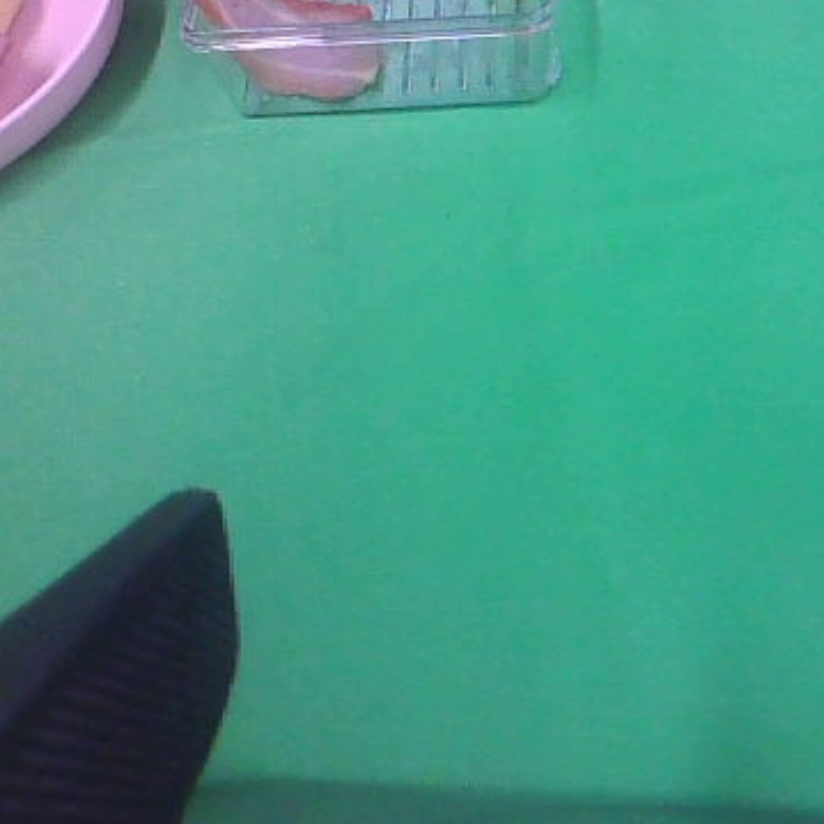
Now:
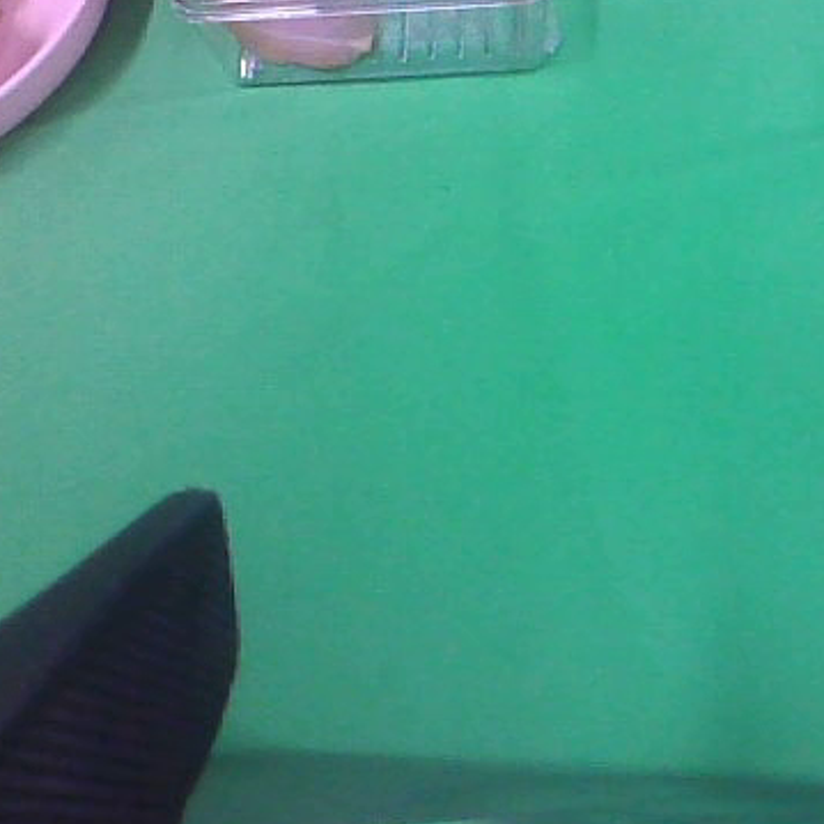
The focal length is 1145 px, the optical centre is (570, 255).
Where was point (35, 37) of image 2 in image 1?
[45, 67]
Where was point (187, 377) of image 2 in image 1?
[187, 399]
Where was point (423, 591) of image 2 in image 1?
[420, 612]
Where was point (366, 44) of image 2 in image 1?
[370, 75]
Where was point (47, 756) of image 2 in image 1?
on the gripper
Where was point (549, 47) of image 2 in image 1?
[551, 78]
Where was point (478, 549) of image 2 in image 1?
[476, 571]
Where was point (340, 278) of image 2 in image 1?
[341, 302]
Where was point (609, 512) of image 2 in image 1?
[608, 535]
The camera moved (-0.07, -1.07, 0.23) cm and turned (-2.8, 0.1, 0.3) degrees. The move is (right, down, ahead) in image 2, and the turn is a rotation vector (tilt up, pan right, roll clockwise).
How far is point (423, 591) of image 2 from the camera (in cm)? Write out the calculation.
In image 1: (420, 612)
Lens distortion: small
With the camera's turn undone = (420, 612) rotated by (2.8, -0.1, -0.3) degrees = (422, 552)
Disparity in y = 552 - 591 = -39 px
Pixels from centre = 552 - 255 = 297 px
Depth = (focal length · move down - pixels from centre · move ahead) / disparity = (1145 · (-1.07) - 297 · 0.23) / (-39) = (-1225.15 - 68.31) / (-39) = -1293.46 / (-39) = 33.2 cm
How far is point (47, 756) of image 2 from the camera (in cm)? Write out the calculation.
In image 1: it moves with the camera, so can't triangulate
Estimated depth ≈ 8.2 cm
